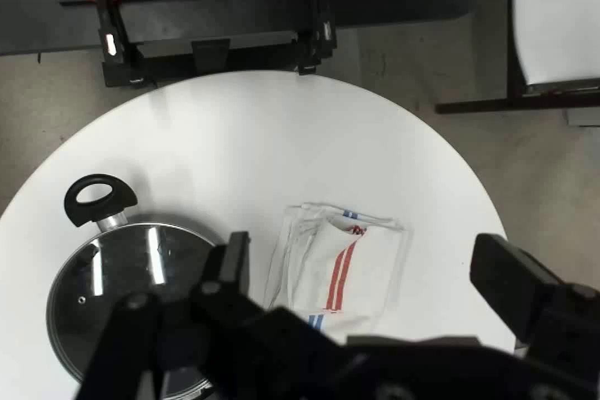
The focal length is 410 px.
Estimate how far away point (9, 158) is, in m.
1.185
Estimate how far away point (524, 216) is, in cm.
152.9
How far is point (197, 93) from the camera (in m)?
0.583
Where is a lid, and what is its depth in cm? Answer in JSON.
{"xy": [144, 257], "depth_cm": 55.9}
